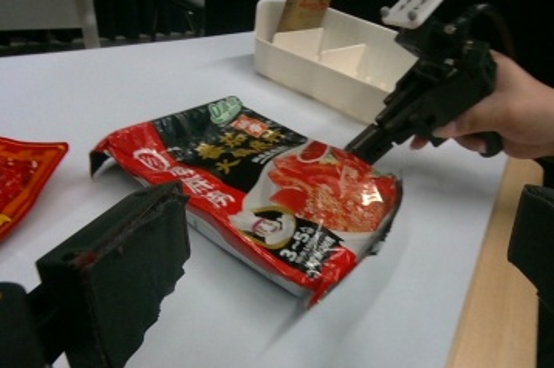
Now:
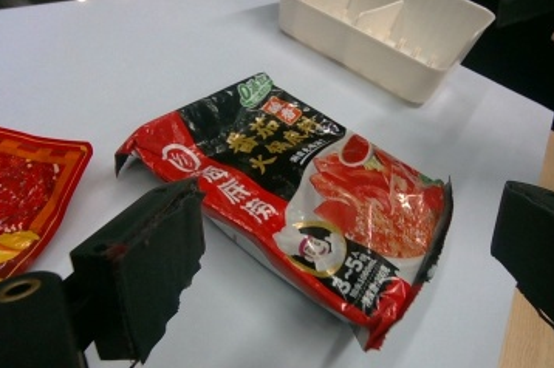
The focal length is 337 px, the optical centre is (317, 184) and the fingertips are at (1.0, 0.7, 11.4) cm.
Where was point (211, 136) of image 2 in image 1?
[181, 145]
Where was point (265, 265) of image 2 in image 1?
[223, 247]
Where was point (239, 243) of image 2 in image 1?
[200, 230]
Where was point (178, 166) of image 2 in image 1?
[148, 165]
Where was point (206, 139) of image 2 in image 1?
[177, 147]
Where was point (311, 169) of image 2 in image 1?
[270, 166]
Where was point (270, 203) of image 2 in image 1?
[229, 194]
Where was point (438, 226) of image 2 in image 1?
[389, 211]
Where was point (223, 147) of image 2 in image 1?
[192, 154]
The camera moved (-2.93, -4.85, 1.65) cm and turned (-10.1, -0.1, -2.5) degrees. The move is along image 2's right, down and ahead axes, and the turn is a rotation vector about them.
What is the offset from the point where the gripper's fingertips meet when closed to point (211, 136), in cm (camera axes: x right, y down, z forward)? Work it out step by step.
Match in image 1: (181, 145)
Lens distortion: small
Corrected for the turn = (181, 145) rotated by (10.1, 0.1, 2.5) degrees = (180, 77)
Parallax in y = 77 - 136 = -59 px
Pixels from centre = 77 - 184 = -107 px
Depth = (focal length * move down - pixels from centre * move ahead) / parallax = (337 * (-4.85) - (-107) * 1.65) / (-59) = (-1634.45 - (-176.55)) / (-59) = -1457.9 / (-59) = 24.7 cm
Right of the camera = (x - centre x) * depth / focal length = (211 - 317) * 24.7 / 337 = -7.8 cm
Down from the camera = (y - centre y) * depth / focal length = (136 - 184) * 24.7 / 337 = -3.5 cm
From the fingertips = (right, down, depth) - fingertips = (-7.8, -3.5, 24.7) - (1.0, 0.7, 11.4) = (-8.8, -4.2, 13.3) cm
Between the fingers? no
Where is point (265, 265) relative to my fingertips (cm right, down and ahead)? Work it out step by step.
Match in image 1: (223, 247)
Lens distortion: small
Corrected for the turn = (223, 247) rotated by (10.1, 0.1, 2.5) degrees = (224, 183)
Parallax in y = 183 - 265 = -82 px
Pixels from centre = 183 - 184 = -1 px
Depth = (focal length * move down - pixels from centre * move ahead) / parallax = (337 * (-4.85) - (-1) * 1.65) / (-82) = (-1634.45 - (-1.65)) / (-82) = -1632.8 / (-82) = 19.9 cm
Right of the camera = (x - centre x) * depth / focal length = (265 - 317) * 19.9 / 337 = -3.1 cm
Down from the camera = (y - centre y) * depth / focal length = (265 - 184) * 19.9 / 337 = 4.8 cm
From the fingertips = (right, down, depth) - fingertips = (-3.1, 4.8, 19.9) - (1.0, 0.7, 11.4) = (-4.1, 4.1, 8.5) cm
Between the fingers? no
